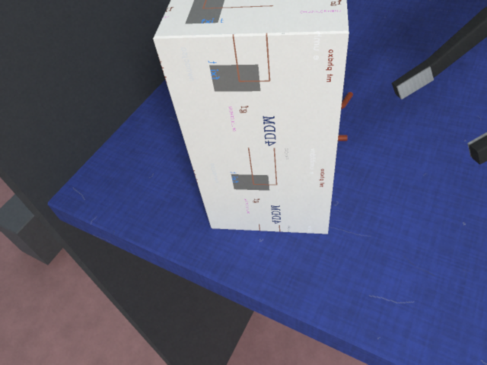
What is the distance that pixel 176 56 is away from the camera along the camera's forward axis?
8.48 inches

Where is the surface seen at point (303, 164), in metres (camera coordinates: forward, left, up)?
(0.270, -0.040, 0.012)

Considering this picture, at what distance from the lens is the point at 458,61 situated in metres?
0.45

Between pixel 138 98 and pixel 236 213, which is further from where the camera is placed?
pixel 138 98

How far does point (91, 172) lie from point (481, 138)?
13.22 inches

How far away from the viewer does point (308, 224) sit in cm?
32.6

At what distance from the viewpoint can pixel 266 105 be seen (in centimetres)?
23.4

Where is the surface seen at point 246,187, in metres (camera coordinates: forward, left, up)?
(0.297, -0.002, -0.004)

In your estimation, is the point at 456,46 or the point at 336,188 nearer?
the point at 456,46

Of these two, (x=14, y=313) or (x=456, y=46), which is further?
(x=14, y=313)

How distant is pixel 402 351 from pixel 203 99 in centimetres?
20.9

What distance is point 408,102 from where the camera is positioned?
1.382 ft

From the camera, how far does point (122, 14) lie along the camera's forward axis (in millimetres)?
398

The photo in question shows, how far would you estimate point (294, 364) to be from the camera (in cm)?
111.0

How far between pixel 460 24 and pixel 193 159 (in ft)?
1.34

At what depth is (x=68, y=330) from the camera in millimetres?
1238

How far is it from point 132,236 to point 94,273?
165 millimetres
